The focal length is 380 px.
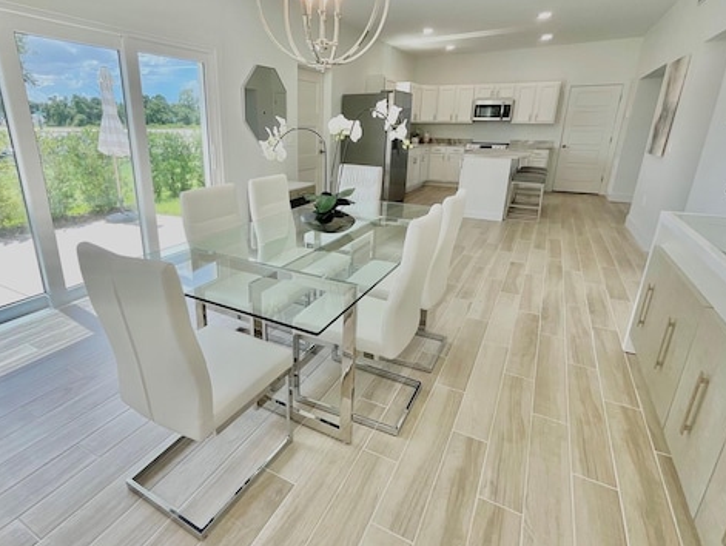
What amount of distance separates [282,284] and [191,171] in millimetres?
2360

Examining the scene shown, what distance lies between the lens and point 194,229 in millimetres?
2188

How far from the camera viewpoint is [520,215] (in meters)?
5.90

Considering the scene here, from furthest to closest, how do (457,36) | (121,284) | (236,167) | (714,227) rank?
1. (457,36)
2. (236,167)
3. (714,227)
4. (121,284)

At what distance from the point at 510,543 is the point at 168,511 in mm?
1176

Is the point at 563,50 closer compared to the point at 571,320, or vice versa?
the point at 571,320

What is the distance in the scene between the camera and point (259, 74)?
151 inches

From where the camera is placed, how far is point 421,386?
212 centimetres

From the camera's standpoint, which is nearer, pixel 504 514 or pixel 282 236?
pixel 504 514

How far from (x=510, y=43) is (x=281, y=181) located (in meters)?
6.12

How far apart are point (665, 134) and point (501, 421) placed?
4.17 metres

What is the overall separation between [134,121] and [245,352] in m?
2.39

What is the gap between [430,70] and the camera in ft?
26.3

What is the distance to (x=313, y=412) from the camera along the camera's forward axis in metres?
1.84

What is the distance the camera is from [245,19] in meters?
3.52

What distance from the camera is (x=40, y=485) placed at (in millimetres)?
1348

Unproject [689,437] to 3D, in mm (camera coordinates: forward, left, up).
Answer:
(1556, -1135, -572)

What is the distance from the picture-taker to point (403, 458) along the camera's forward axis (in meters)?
1.67

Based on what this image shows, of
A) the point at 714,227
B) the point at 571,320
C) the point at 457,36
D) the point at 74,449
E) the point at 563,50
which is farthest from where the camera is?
the point at 563,50

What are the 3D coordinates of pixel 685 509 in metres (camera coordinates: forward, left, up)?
(1.60, -1.14, -0.85)

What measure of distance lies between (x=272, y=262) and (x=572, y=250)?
3.77 meters

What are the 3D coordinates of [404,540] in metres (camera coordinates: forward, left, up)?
(1.36, -0.12, -0.89)

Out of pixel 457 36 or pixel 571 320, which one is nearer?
pixel 571 320
